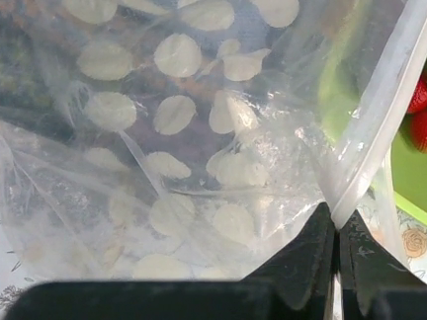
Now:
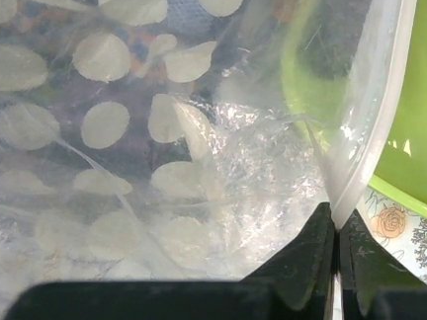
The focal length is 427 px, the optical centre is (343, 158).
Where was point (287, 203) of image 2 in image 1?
hidden
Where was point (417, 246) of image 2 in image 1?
out of view
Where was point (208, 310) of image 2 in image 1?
on the gripper
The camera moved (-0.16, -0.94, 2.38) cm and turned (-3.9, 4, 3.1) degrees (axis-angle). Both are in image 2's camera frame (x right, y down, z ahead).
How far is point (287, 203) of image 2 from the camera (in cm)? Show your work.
In image 1: hidden, so can't triangulate
Depth ~ 31.6 cm
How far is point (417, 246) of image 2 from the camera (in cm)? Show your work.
In image 1: out of view, so can't triangulate
Depth ~ 37.4 cm
